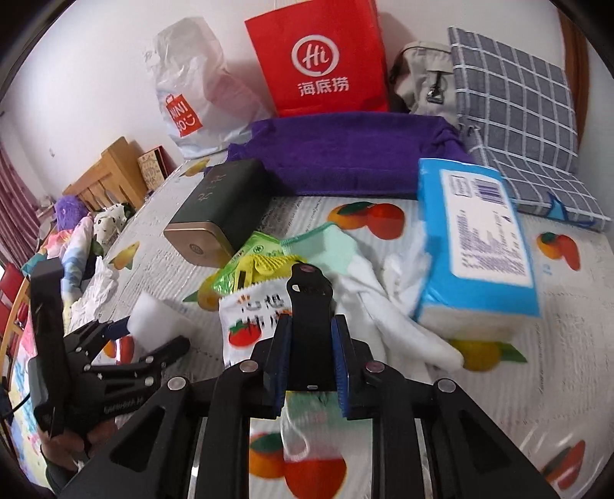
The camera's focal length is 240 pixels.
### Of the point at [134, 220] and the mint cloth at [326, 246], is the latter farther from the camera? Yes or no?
No

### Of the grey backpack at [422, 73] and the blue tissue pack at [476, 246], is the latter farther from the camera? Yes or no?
No

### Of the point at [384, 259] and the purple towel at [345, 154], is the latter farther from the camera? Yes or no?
Yes

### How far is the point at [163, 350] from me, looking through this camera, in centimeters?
15.6

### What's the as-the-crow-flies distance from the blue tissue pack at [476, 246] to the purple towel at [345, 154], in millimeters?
253

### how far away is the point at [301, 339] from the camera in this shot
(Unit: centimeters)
11.0

